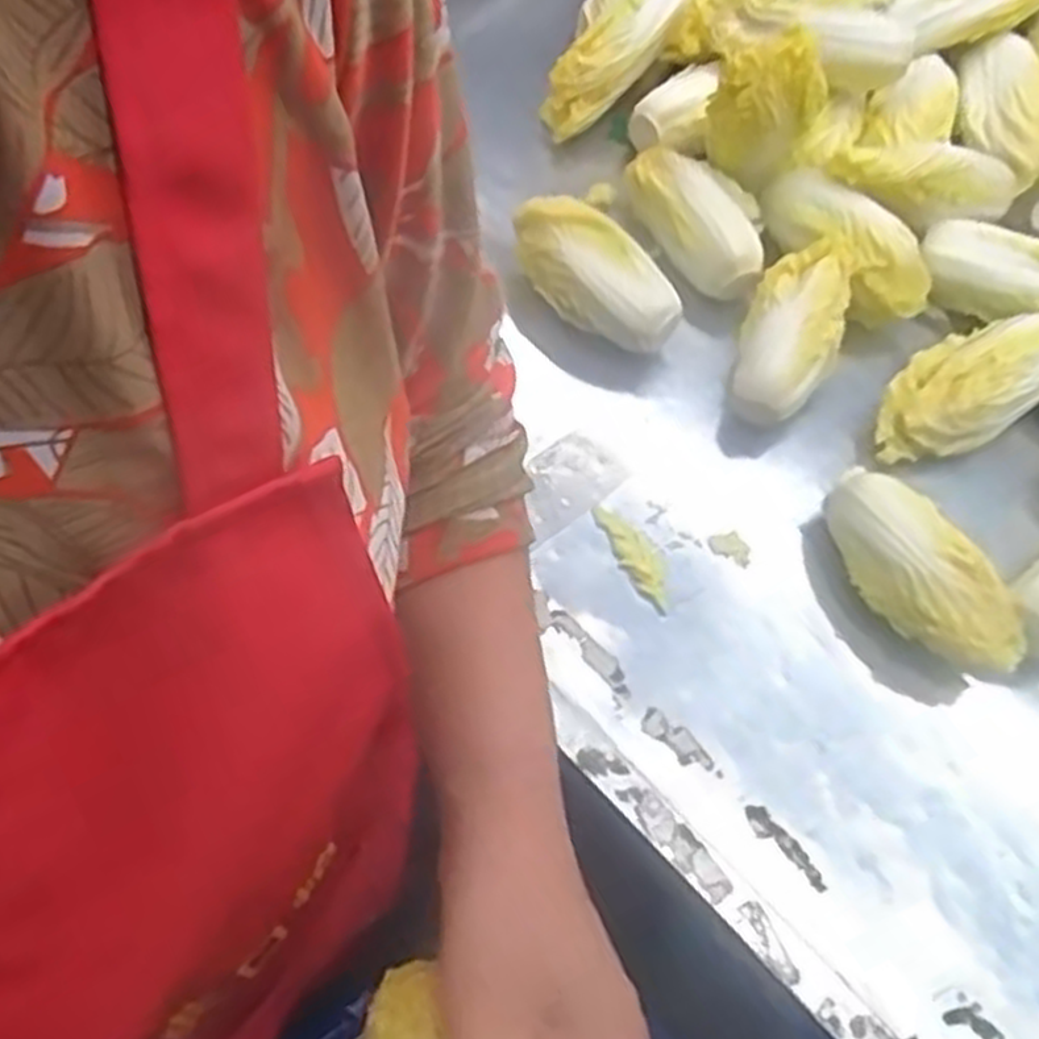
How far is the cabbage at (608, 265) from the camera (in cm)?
60.5
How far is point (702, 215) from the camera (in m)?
0.604
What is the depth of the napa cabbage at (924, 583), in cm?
51.3
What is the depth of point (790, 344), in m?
0.553
